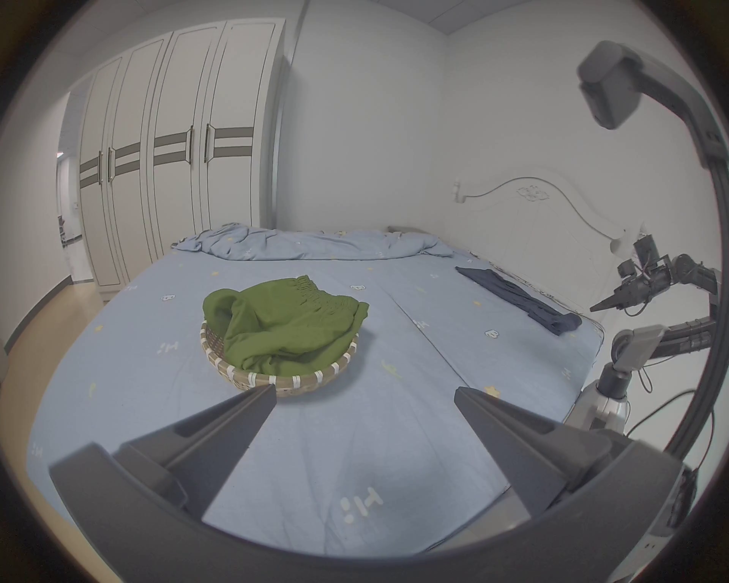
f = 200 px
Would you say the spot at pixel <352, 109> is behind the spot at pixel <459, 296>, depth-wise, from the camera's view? yes
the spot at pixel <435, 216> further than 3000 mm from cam no
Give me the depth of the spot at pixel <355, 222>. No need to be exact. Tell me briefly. 1930 mm or so.
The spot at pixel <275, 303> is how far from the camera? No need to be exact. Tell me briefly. Roughly 359 mm from the viewpoint.
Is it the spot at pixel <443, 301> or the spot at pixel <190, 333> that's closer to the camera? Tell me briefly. Going with the spot at pixel <190, 333>.
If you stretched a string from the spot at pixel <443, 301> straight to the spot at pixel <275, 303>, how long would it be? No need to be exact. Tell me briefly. Looks like 544 mm.
